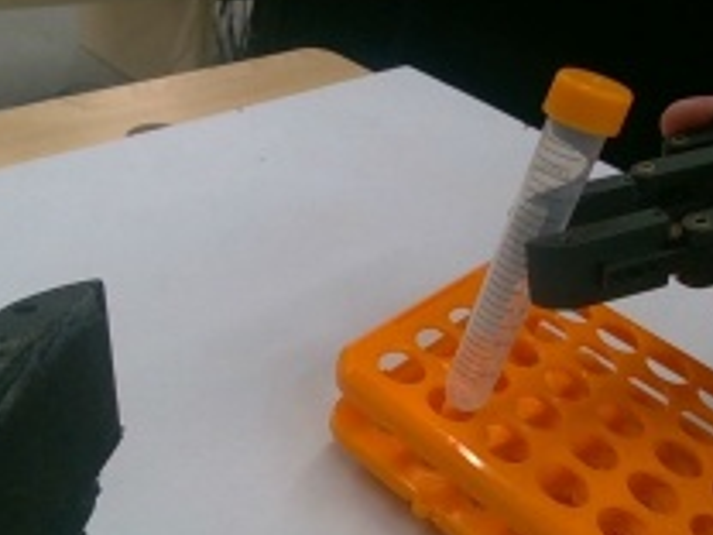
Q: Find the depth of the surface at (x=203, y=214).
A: The distance between the camera and the surface at (x=203, y=214) comes out to 40.6 centimetres.
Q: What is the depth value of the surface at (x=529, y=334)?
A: The surface at (x=529, y=334) has a depth from the camera of 29.4 centimetres.
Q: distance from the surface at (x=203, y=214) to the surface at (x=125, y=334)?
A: The distance separating the surface at (x=203, y=214) and the surface at (x=125, y=334) is roughly 10.6 centimetres.
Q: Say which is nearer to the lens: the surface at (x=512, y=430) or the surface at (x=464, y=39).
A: Of the surface at (x=512, y=430) and the surface at (x=464, y=39), the lower depth value goes to the surface at (x=512, y=430).
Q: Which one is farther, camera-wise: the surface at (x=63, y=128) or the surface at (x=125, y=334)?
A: Comparing the surface at (x=63, y=128) with the surface at (x=125, y=334), the object at greater depth is the surface at (x=63, y=128).
